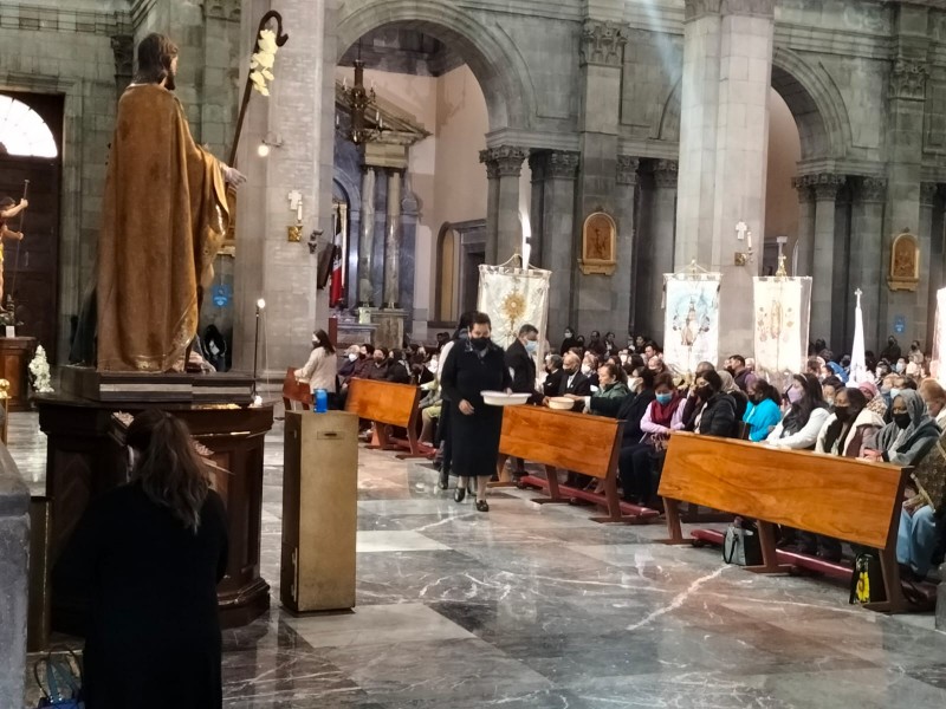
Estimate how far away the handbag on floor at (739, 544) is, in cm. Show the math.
Edges: (741, 518), (741, 566)
Physical size ≈ 35.3 cm
Size in the image = 566 − 518 = 48 px
Focal length ≈ 1230 px
Distance = focal length × physical size / size in the image = 1230 × 35.3 / 48 = 904.6 cm
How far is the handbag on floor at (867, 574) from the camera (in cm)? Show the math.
Edges: (867, 550), (867, 604)
Physical size ≈ 34.7 cm
Size in the image = 604 − 550 = 54 px
Distance = focal length × physical size / size in the image = 1230 × 34.7 / 54 = 790.4 cm
